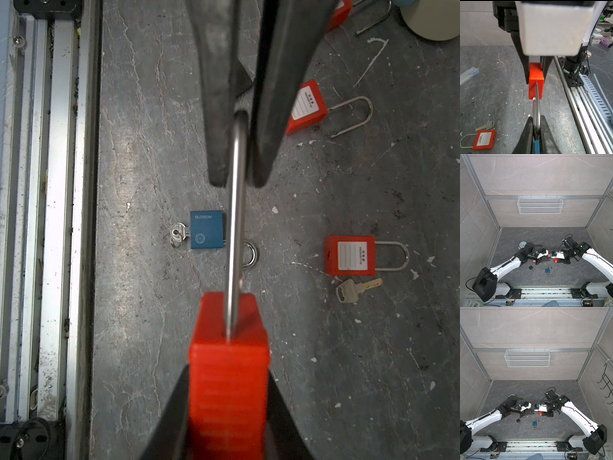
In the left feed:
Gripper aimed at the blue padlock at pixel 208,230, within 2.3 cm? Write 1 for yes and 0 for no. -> 0
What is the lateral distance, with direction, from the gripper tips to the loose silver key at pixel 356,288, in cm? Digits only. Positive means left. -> -14.4
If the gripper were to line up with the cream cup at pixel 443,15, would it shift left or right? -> right
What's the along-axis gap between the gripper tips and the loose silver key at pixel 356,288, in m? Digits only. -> 0.161
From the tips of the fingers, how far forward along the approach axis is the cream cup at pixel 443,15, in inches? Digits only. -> 10.8
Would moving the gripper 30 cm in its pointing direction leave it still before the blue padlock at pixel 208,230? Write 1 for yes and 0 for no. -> 0
